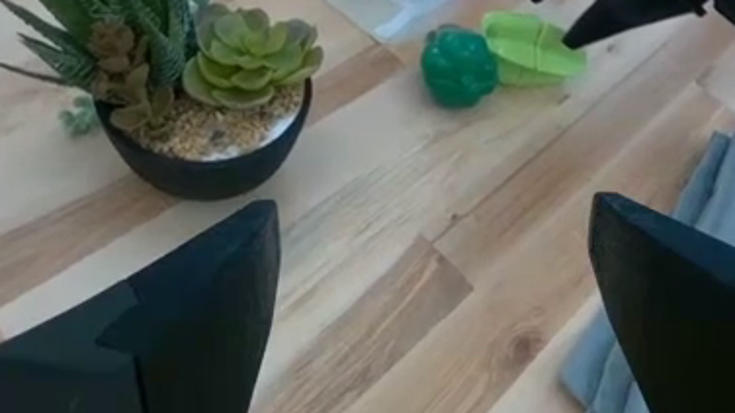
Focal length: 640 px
> Listing them left to right as the camera sees them, which should I name first, the potted plant @ (192, 69) or the green pepper @ (456, 61)?
the potted plant
> Suppose the potted plant @ (192, 69) was accidentally set down in the green pepper @ (456, 61)'s spot. To return it, should it go left or right in this view?
left
